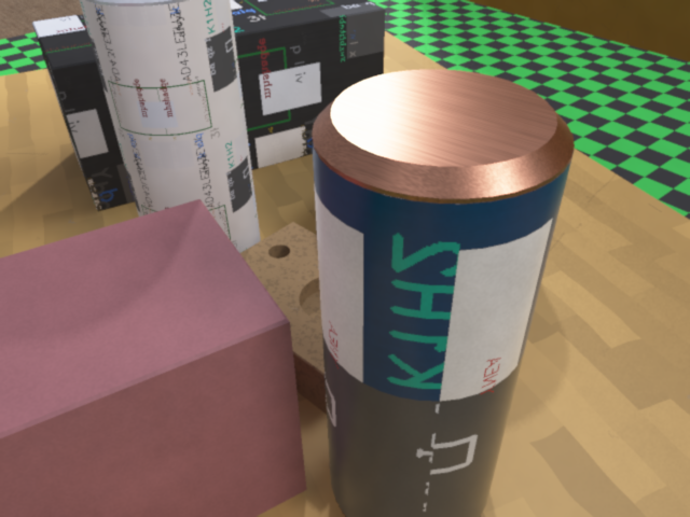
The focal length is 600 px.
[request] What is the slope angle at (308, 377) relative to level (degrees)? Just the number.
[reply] 90
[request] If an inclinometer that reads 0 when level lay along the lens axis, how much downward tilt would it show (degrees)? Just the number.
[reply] 38
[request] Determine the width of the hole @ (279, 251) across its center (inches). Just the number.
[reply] 0.4
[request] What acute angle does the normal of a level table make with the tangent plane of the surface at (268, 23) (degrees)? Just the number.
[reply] 89
